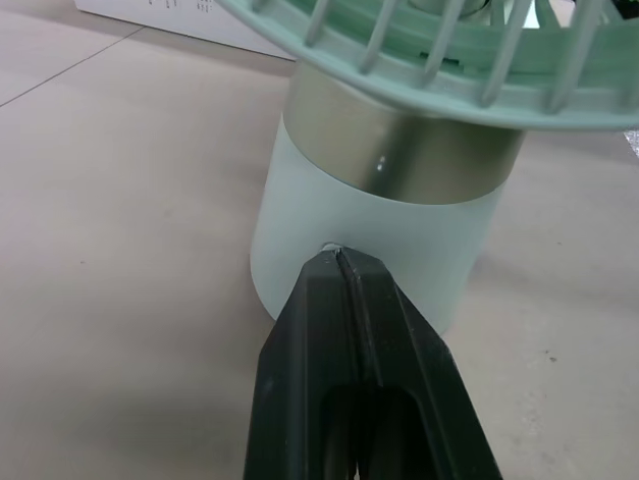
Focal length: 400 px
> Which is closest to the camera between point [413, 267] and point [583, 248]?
Point [413, 267].
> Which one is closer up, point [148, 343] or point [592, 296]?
Point [148, 343].
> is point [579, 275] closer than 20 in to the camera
Yes.
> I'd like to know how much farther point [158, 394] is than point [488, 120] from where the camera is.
1.8 in.
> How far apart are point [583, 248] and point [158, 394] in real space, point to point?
7.2 in.
